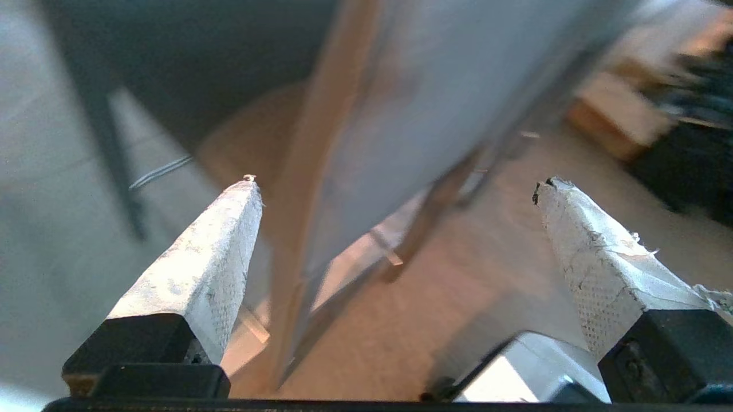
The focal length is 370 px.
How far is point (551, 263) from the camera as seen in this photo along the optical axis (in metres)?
1.119
